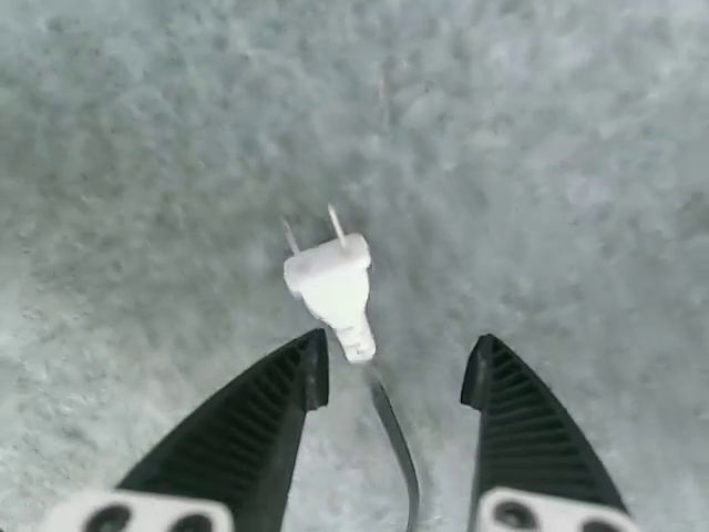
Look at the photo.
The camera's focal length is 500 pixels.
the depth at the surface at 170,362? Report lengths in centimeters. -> approx. 17.7 cm
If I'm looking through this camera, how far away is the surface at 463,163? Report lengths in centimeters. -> approx. 14.4 cm
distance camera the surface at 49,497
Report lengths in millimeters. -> approx. 208 mm
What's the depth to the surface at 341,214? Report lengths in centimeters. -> approx. 15.2 cm
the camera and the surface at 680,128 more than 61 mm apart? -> yes
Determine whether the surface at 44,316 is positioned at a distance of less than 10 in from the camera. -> yes
